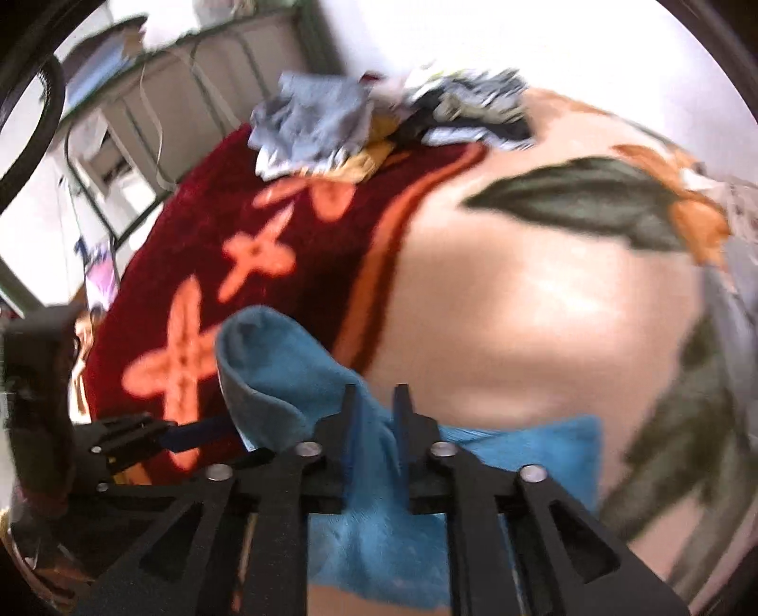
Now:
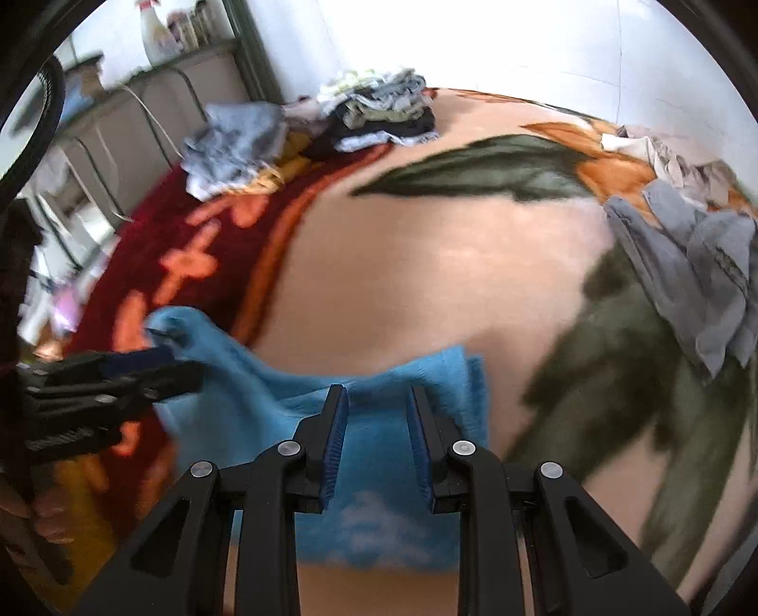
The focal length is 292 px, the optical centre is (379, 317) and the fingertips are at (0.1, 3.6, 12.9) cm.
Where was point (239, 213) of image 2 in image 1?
[318, 201]
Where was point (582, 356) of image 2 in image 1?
[673, 420]
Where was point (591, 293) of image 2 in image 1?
[683, 360]
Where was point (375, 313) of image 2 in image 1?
[495, 357]
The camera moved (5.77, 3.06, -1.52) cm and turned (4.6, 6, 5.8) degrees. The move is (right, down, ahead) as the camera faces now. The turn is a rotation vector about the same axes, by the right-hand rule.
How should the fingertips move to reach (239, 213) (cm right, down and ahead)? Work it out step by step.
Match in image 1: (318, 201)
Lens distortion: too large to triangulate
Estimated depth ≈ 27.2 cm
Right of the camera ≈ -15.0 cm
Down from the camera ≈ -11.1 cm
From the fingertips = (right, down, depth) - fingertips = (-15.0, -11.1, 27.2) - (0.1, 3.6, 12.9) = (-15.1, -14.7, 14.3) cm
Would the fingertips close on that exact spot? no
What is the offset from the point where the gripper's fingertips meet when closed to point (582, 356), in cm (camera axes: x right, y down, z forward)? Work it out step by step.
Match in image 1: (673, 420)
Lens distortion: too large to triangulate
Estimated depth ≈ 11.9 cm
Right of the camera ≈ 10.2 cm
Down from the camera ≈ 1.9 cm
From the fingertips = (right, down, depth) - fingertips = (10.2, 1.9, 11.9) - (0.1, 3.6, 12.9) = (10.1, -1.7, -1.0) cm
Would the fingertips close on that exact spot? no
